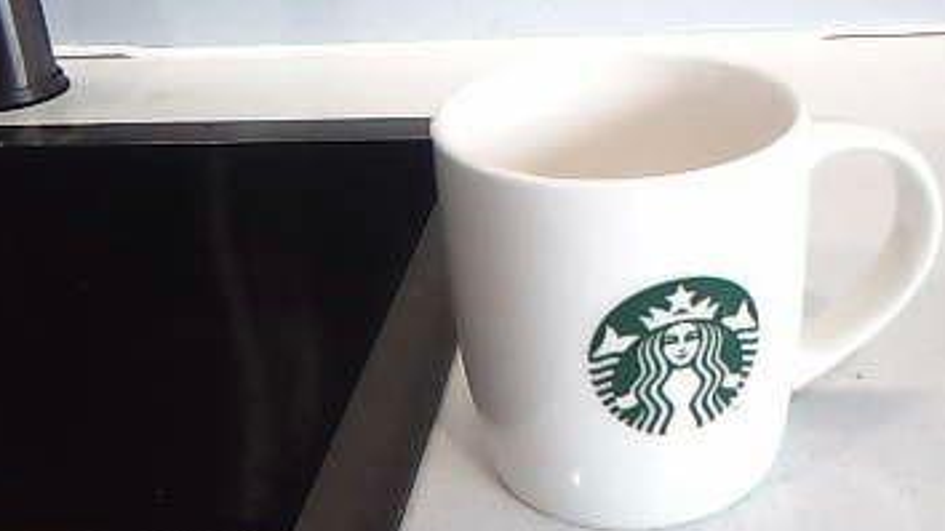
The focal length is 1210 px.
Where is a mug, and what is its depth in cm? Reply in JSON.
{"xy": [650, 289], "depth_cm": 25.2}
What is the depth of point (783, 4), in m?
0.597
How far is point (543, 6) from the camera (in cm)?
60.2
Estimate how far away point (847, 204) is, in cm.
42.6
